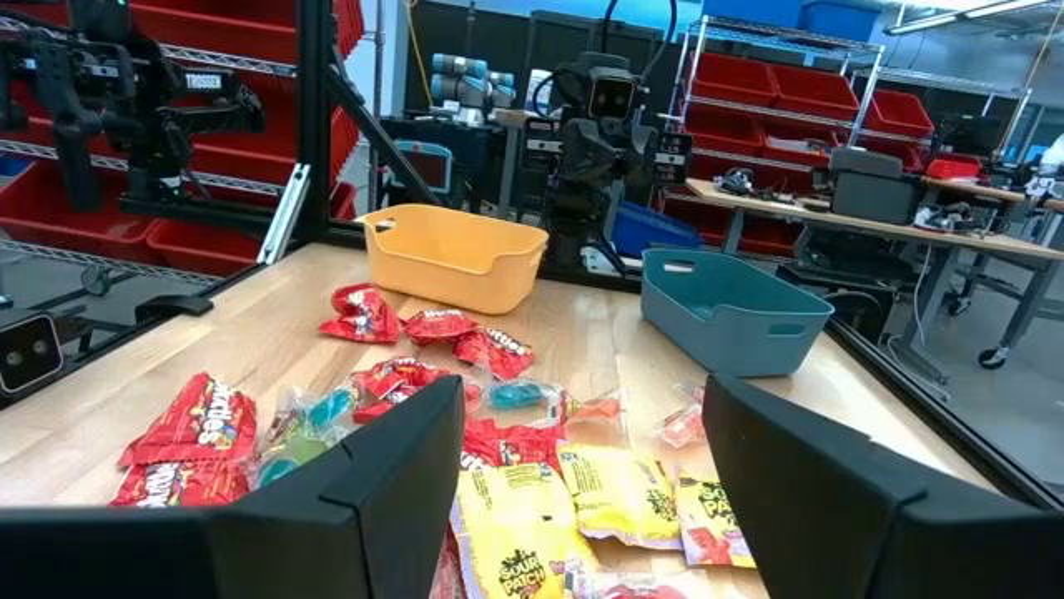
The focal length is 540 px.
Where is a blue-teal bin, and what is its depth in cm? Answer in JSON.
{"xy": [740, 318], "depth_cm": 52.5}
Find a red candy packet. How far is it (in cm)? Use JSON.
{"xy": [205, 426], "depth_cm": 33.1}
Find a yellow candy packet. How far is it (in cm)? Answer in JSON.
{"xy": [619, 485], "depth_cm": 34.1}
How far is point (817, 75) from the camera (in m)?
3.19
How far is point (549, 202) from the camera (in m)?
0.73
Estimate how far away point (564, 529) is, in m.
0.29
